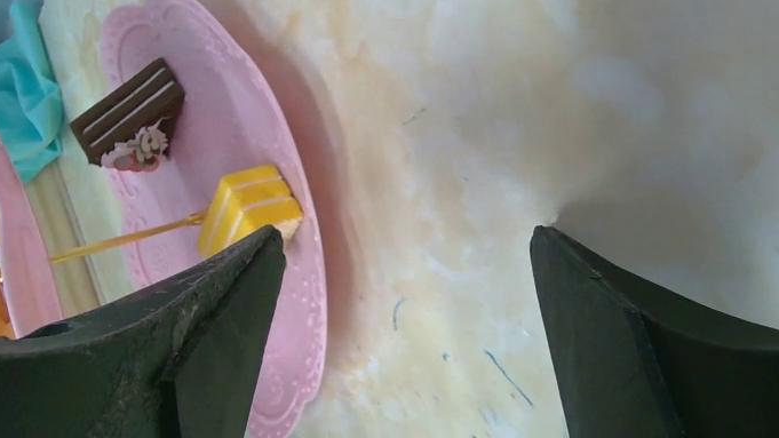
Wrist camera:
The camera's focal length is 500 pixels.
Which is at a greater distance from the camera, the yellow cake block or the brown cake slice? The brown cake slice.
Could you tell me how long the brown cake slice is in the real world? 69 mm.
Planning a pinch grasp on the brown cake slice: how wide is it? 47 mm.
